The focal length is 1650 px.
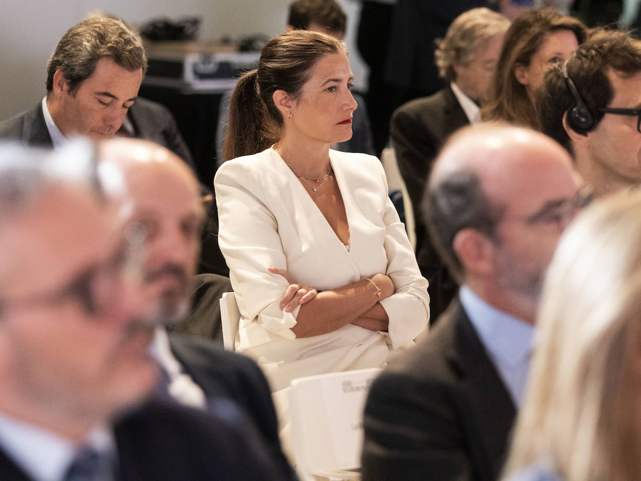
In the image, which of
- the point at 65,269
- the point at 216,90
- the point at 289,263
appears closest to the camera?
the point at 65,269

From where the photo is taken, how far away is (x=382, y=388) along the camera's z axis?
8.72 ft

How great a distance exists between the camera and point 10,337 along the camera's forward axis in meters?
1.73

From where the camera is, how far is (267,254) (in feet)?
15.5

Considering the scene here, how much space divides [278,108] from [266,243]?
0.83 m

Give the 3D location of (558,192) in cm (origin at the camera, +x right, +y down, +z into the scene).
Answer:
(42, -8, 289)

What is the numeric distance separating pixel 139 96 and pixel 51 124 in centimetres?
387

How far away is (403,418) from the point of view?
2619 millimetres

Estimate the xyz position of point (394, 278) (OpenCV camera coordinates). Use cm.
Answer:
(23, 12, 509)

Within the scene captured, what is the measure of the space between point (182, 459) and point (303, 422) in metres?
1.65

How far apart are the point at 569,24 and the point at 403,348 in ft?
8.21

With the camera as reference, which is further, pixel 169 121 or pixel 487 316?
pixel 169 121

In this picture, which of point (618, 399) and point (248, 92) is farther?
point (248, 92)

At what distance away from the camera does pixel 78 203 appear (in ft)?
5.97

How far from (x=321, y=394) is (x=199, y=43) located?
6.55m

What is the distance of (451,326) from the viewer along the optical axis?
2833 millimetres

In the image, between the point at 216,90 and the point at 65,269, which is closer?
the point at 65,269

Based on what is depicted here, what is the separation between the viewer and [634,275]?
1.97m

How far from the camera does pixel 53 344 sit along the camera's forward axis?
174 cm

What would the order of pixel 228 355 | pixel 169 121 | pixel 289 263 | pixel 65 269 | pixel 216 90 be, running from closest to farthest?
1. pixel 65 269
2. pixel 228 355
3. pixel 289 263
4. pixel 169 121
5. pixel 216 90

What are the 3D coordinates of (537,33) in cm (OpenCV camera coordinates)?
(92, -87, 695)

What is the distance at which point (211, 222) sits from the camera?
6064 millimetres

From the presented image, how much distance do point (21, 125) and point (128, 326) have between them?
4341 millimetres
